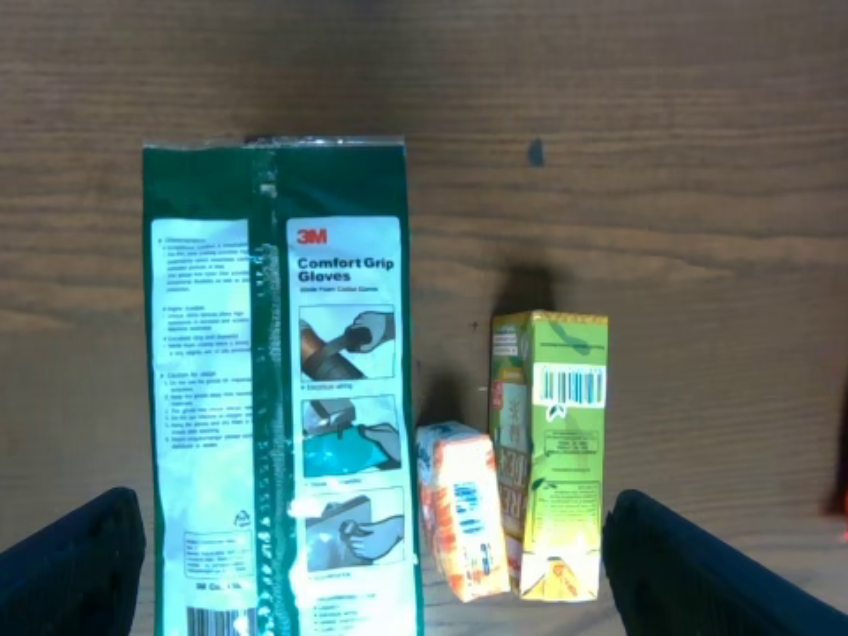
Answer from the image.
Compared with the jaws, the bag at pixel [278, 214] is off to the left.
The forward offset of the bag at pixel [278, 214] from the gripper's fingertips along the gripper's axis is 8.8 in.
